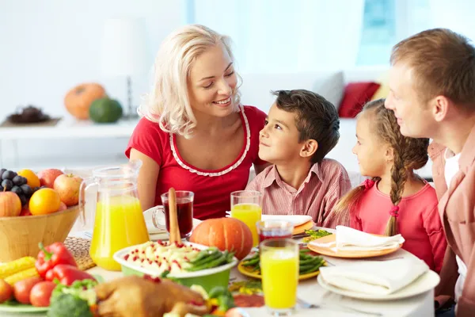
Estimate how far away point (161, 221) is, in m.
2.605
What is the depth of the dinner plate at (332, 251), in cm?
230.2
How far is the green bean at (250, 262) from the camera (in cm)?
221.9
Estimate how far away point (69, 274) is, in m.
2.001
